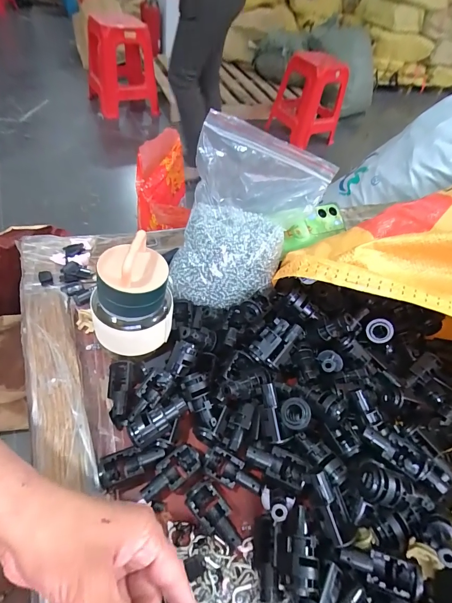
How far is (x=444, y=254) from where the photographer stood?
313 millimetres

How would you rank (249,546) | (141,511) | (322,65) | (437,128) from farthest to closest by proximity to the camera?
(322,65), (437,128), (249,546), (141,511)

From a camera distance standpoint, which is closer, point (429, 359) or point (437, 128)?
point (429, 359)

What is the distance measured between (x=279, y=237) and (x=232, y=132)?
0.119 meters

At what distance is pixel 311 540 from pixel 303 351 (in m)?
0.163

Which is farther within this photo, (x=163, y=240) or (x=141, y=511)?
(x=163, y=240)

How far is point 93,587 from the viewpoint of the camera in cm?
16.9

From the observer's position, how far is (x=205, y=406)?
303 mm

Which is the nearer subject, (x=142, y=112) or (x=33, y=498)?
(x=33, y=498)

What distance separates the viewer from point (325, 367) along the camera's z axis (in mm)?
328

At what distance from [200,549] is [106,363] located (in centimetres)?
19.1

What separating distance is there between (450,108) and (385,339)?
2.596ft

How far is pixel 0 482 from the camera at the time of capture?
0.617ft

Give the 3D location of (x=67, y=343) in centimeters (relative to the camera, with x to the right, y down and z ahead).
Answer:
(-16.3, 4.3, 34.0)

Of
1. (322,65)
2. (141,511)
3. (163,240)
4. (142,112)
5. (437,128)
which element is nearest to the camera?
(141,511)

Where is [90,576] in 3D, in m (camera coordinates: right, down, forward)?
(-0.070, 0.141, 0.170)

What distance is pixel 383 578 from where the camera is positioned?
240 mm

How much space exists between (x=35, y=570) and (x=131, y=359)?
0.596ft

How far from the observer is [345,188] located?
1.022 meters

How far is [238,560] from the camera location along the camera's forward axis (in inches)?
10.25

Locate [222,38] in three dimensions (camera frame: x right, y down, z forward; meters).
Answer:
(-0.017, -1.130, 1.426)

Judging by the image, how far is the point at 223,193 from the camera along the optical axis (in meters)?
0.377

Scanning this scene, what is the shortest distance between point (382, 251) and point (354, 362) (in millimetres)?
116
